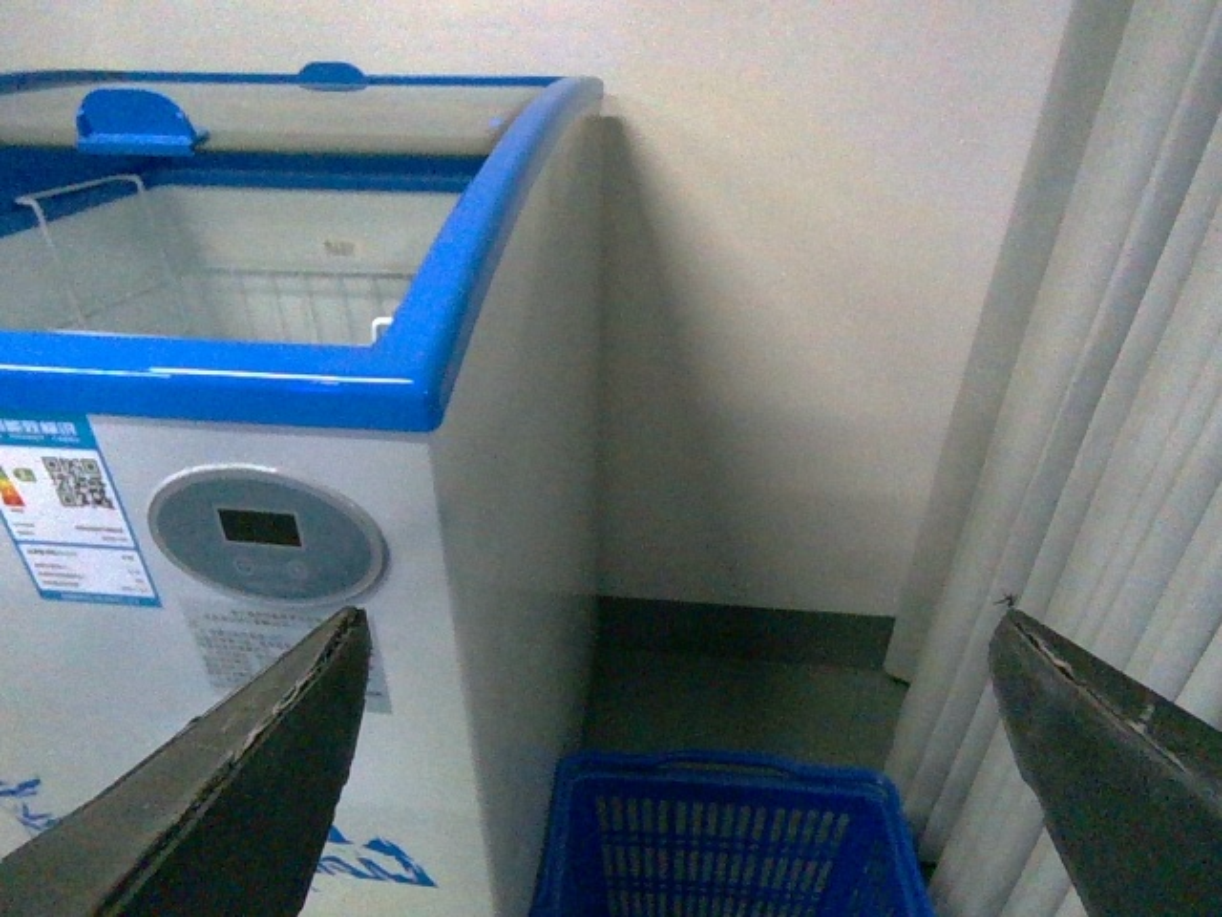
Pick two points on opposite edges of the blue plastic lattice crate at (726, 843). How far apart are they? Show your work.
Actual span ≈ 33.6 cm
Edges: (548, 833), (907, 833)
Span in pixels = 907 - 548 = 359 px
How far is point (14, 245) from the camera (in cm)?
68.7
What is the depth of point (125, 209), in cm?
82.1
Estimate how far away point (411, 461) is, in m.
0.332
